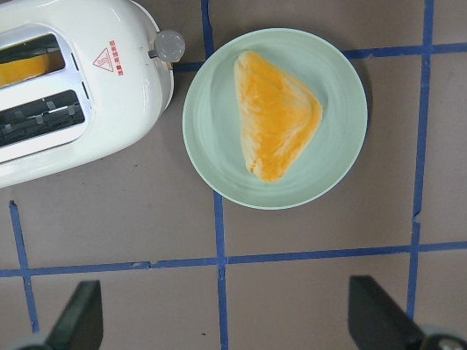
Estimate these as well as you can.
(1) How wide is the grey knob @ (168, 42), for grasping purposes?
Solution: 2.5 cm
